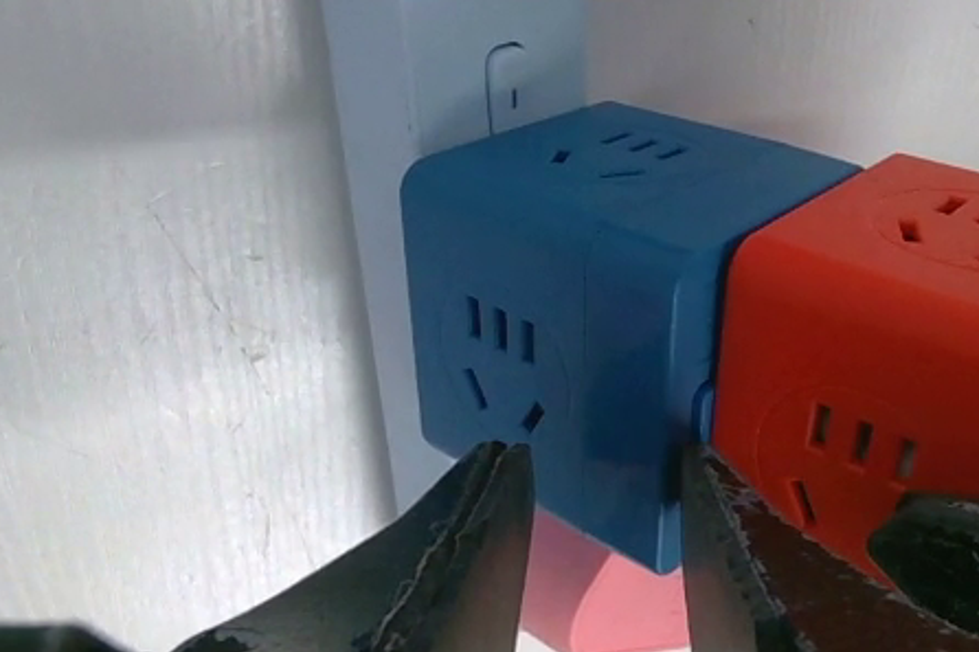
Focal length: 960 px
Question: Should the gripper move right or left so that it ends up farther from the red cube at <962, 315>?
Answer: left

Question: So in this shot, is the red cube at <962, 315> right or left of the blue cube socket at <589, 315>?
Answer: right

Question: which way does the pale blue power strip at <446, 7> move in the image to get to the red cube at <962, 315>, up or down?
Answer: down

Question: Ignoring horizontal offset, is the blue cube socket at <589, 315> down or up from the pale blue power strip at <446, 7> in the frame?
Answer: down

